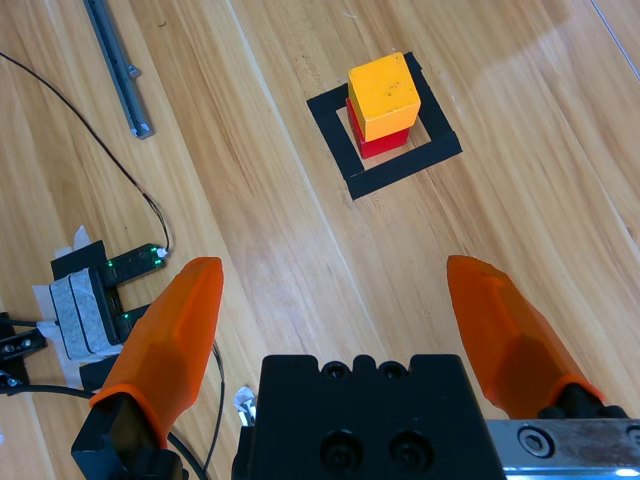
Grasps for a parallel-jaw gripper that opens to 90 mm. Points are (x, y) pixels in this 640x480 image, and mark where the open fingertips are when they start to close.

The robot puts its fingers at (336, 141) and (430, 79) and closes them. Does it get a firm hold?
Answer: Yes

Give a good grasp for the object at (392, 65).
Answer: [[343, 120], [421, 92]]

